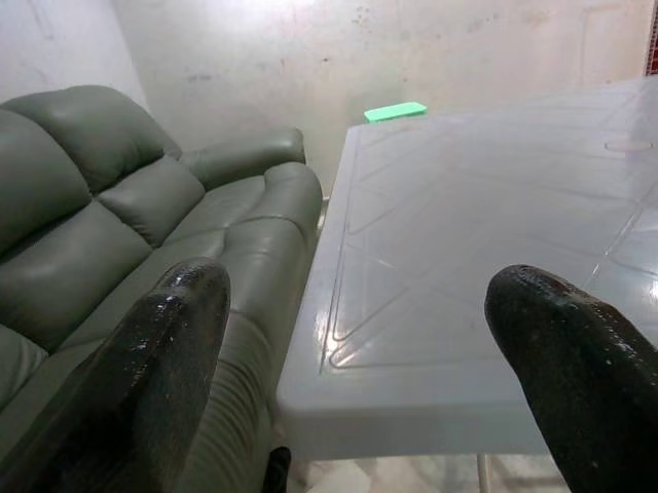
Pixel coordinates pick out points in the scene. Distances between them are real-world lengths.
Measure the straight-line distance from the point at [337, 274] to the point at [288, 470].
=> roughly 82.9 centimetres
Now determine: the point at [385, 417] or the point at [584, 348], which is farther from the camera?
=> the point at [385, 417]
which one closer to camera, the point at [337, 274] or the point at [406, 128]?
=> the point at [337, 274]
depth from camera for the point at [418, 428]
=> roughly 21.7 centimetres
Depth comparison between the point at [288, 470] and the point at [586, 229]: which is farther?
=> the point at [288, 470]
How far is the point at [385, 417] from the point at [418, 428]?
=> roughly 1.9 centimetres
